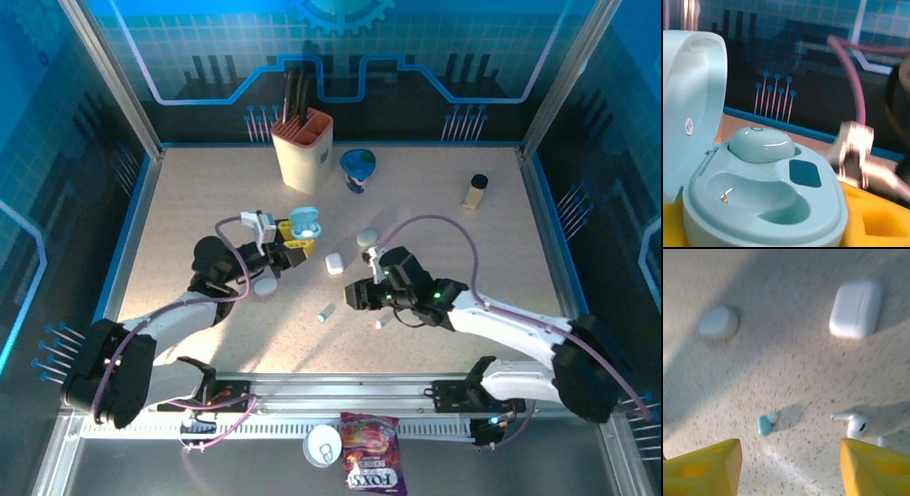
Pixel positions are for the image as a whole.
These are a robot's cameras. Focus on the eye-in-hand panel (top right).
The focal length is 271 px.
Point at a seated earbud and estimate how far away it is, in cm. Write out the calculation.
Position in the image: (760, 143)
Opposite edges: (729, 145), (794, 145)
Apparent size = 794 - 729 = 65 px
Actual size ≈ 2.0 cm
Distance from the camera = focal length * actual size / apparent size = 271 * 2.0 / 65 = 8.3 cm
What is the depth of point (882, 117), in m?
0.724
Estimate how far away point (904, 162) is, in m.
0.238
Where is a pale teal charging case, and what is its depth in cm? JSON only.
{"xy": [761, 203], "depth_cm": 6.6}
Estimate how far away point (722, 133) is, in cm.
69.3
